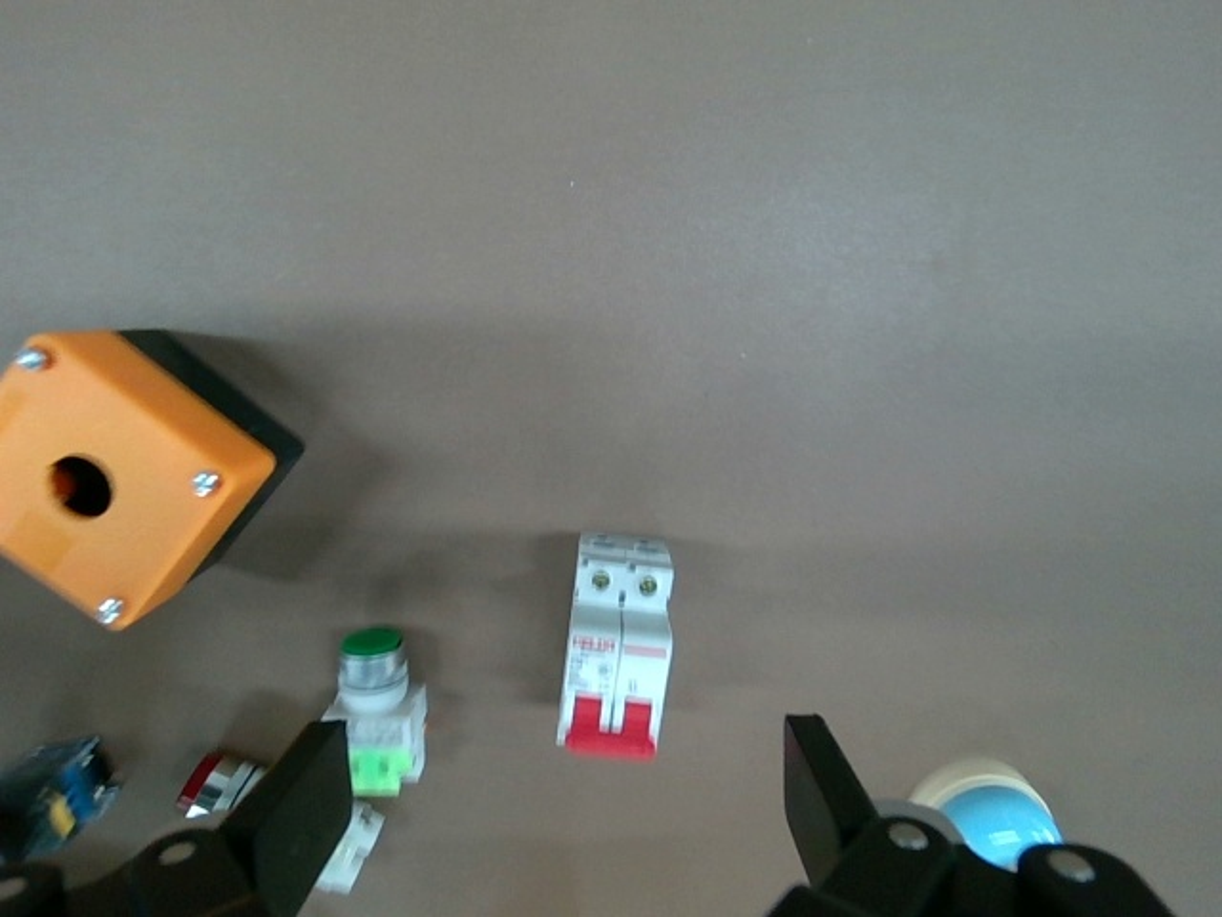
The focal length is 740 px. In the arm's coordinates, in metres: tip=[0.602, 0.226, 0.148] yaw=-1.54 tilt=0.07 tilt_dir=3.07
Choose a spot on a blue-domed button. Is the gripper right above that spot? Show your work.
Blue-domed button: at (984, 812)
Going straight down, the gripper lands at: (585, 565)
Gap right in the picture ≈ 0.170 m
Gap up in the picture ≈ -0.123 m
Picture right, in the arm's axes = (cos(yaw), sin(yaw)) = (cos(-1.54), sin(-1.54)) = (0.031, -1.000)
Picture up, in the arm's axes = (-sin(yaw), cos(yaw)) = (1.000, 0.031)
Move = gap right · picture right + gap up · picture up = 0.170 · (0.031, -1.000) + (-0.123) · (1.000, 0.031) = (-0.118, -0.174) m
New position = tip + move = (0.602, 0.226) + (-0.118, -0.174) = (0.484, 0.052) m
Length of the move = √((-0.118)² + (-0.174)²) = 0.210 m
Lined up (within 0.02 m)? 0.210 ≥ 0.02, so no
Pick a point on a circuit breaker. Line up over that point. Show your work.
Circuit breaker: at (617, 644)
Going straight down, the gripper lands at: (585, 565)
Gap right in the picture ≈ 0.011 m
Gap up in the picture ≈ -0.021 m
Picture right, in the arm's axes = (cos(yaw), sin(yaw)) = (cos(-1.54), sin(-1.54)) = (0.031, -1.000)
Picture up, in the arm's axes = (-sin(yaw), cos(yaw)) = (1.000, 0.031)
Move = gap right · picture right + gap up · picture up = 0.011 · (0.031, -1.000) + (-0.021) · (1.000, 0.031) = (-0.021, -0.012) m
New position = tip + move = (0.602, 0.226) + (-0.021, -0.012) = (0.581, 0.214) m
Length of the move = √((-0.021)² + (-0.012)²) = 0.024 m
Lined up before the move (within 0.02 m)? 0.024 ≥ 0.02, so no
